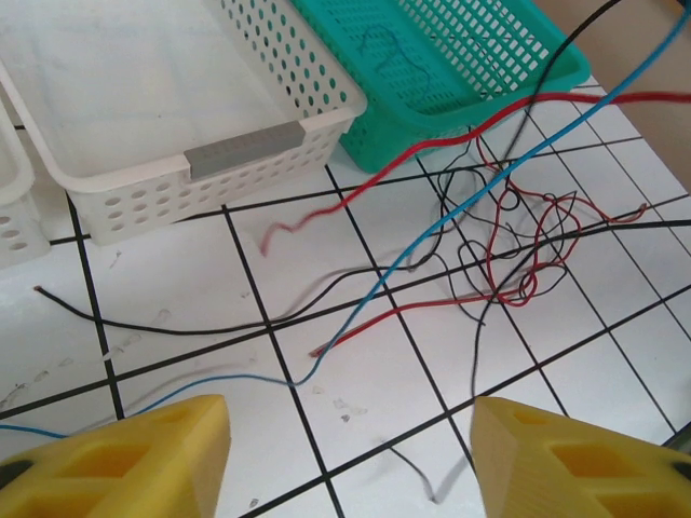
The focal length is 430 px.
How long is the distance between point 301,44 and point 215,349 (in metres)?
0.25

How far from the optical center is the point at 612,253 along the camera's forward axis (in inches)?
17.77

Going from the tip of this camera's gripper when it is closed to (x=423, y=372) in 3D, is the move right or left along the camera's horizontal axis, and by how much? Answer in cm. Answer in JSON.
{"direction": "right", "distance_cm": 5.8}

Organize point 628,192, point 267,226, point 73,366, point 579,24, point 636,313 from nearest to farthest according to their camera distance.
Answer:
point 73,366 < point 267,226 < point 636,313 < point 628,192 < point 579,24

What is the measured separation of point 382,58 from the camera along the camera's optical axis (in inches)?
18.76

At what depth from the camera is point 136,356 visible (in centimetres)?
26.0

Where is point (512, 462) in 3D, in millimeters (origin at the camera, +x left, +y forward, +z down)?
(-30, 75, 35)

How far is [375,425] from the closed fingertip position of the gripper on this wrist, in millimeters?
208

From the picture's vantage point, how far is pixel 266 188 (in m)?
0.35

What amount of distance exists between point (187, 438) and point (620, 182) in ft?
1.95

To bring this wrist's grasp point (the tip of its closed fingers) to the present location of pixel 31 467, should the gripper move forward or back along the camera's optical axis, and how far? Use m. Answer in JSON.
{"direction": "back", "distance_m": 0.030}

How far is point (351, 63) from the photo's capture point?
293 millimetres

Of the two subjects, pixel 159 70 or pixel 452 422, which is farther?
pixel 159 70

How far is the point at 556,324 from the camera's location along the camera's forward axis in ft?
1.25

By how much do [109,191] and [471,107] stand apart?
0.25 meters

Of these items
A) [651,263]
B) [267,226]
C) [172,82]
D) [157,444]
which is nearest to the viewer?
[157,444]

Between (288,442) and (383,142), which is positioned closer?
(288,442)

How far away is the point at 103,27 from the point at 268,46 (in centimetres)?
14.4

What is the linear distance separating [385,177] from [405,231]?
59 millimetres

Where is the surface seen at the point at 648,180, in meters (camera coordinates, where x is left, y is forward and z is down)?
(-0.393, 0.545, -0.104)

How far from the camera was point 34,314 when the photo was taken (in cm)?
25.3

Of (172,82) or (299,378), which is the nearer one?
(299,378)

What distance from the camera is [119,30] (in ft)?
1.23

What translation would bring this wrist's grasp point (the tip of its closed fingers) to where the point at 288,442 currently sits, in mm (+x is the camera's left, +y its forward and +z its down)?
(35, 171, 79)

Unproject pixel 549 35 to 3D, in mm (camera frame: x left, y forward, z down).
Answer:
(-203, 417, -224)

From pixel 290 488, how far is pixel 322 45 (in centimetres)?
30.8

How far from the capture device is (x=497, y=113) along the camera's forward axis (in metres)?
0.34
